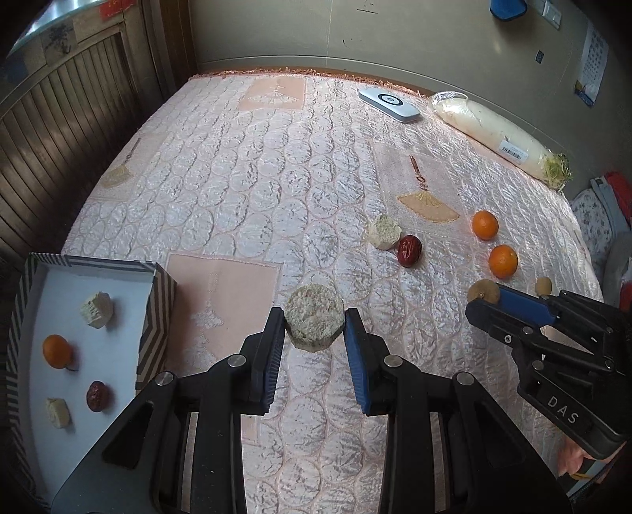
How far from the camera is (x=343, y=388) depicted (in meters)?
0.151

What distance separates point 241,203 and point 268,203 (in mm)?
26

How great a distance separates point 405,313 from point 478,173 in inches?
10.12

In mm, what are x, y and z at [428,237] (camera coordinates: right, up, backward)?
(113, 21, -217)

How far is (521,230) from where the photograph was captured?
0.781 feet

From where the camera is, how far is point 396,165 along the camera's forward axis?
264 mm

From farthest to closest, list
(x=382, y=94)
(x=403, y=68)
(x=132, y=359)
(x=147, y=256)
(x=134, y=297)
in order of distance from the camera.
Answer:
(x=403, y=68)
(x=382, y=94)
(x=147, y=256)
(x=134, y=297)
(x=132, y=359)

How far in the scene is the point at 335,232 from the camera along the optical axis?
21.0cm

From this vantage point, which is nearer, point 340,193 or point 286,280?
point 286,280

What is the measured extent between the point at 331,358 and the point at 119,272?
18.7 cm

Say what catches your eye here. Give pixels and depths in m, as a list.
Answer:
- date (409, 251): 0.189 m
- box (155, 316): 0.138 m
- wrapped radish (499, 140): 0.283 m
- pale cake (315, 322): 0.113 m
- quilt (244, 189): 0.226 m

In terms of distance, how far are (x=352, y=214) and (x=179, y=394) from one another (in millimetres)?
195

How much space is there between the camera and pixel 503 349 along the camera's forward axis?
0.541 ft

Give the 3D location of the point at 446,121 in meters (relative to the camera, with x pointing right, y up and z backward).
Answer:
(0.235, 0.240, -0.332)

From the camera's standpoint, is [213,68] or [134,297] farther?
[213,68]

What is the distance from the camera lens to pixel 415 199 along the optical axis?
9.36 inches

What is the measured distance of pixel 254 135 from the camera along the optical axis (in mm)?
273

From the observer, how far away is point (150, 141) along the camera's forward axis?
0.882ft
